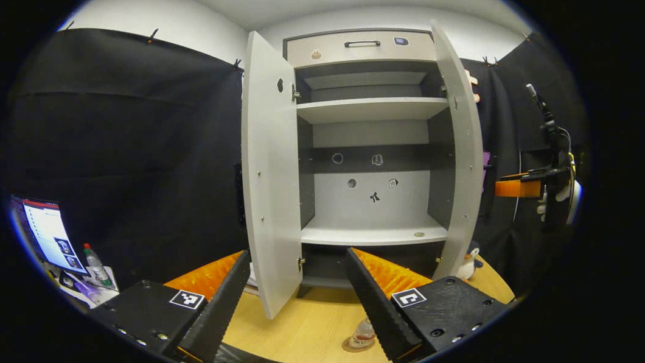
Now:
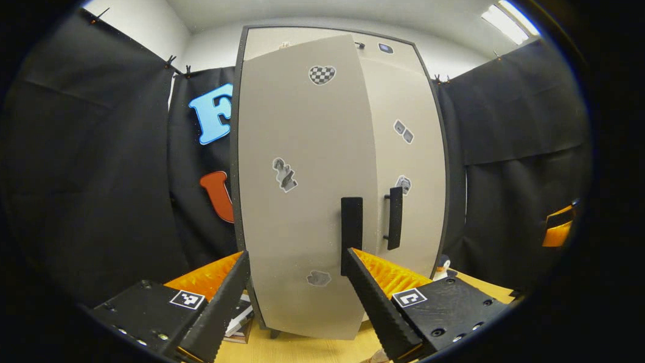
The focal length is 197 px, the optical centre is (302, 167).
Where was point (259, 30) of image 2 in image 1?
[296, 42]
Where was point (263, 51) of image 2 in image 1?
[301, 60]
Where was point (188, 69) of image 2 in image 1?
hidden
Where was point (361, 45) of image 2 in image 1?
[377, 43]
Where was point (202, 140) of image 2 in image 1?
hidden
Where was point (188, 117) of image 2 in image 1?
hidden
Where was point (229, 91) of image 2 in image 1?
hidden
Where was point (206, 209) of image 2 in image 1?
hidden
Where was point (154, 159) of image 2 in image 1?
[234, 143]
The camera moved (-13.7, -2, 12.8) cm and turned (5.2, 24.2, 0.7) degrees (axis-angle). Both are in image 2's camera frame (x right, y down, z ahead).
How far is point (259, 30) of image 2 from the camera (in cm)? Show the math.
Same point in image 1: (296, 42)
Lens distortion: too large to triangulate
Estimated depth ~ 37.6 cm
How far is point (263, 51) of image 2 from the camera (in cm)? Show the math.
Same point in image 1: (301, 60)
Lens distortion: too large to triangulate
Estimated depth ~ 37.2 cm
